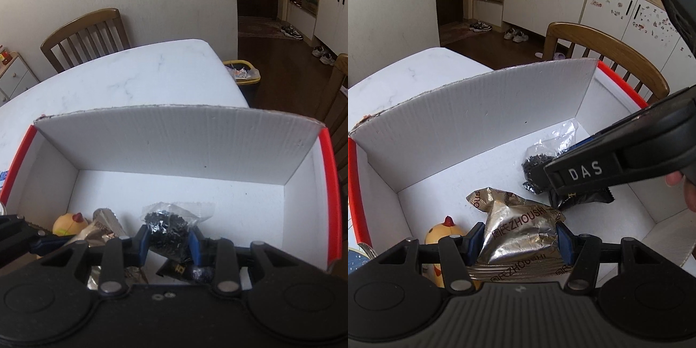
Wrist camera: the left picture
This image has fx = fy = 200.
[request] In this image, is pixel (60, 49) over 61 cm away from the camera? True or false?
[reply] True.
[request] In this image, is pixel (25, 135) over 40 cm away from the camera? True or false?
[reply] False.
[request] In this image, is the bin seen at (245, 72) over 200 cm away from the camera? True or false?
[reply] False.
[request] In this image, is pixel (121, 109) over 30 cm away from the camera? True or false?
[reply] False.
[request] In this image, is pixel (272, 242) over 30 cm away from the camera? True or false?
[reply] False.
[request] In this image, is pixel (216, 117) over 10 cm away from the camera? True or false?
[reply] True.
